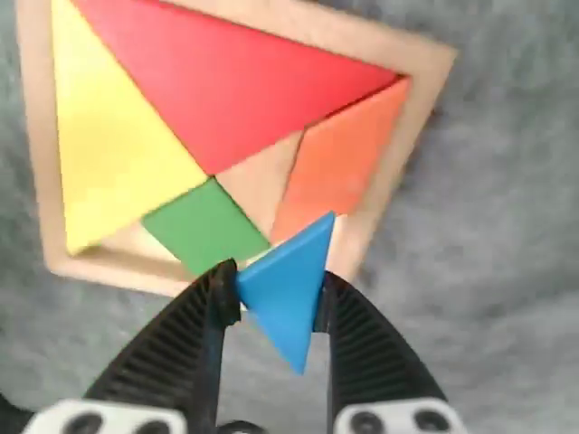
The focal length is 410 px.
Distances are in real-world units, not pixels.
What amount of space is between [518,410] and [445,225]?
0.149m

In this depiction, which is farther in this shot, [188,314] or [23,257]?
[23,257]

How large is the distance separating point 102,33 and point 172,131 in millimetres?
34

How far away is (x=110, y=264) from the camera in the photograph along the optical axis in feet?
0.573

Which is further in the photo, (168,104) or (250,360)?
(250,360)

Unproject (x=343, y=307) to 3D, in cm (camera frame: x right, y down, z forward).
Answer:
(1.6, 2.6, 11.1)

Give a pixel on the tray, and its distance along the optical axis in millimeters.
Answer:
(432, 68), 124 millimeters

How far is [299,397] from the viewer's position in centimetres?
23.7

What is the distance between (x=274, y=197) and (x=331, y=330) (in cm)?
6.4

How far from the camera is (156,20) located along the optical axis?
11.8cm

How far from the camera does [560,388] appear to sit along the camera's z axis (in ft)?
0.737

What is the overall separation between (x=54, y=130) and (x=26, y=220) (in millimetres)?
53

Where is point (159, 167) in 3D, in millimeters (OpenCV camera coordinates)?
(-44, -16, 144)

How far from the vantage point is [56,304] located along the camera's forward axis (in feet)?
0.655

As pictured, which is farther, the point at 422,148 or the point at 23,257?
the point at 23,257

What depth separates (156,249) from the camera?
0.572 ft

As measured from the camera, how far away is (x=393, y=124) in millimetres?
132

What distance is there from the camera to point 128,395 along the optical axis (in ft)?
0.263
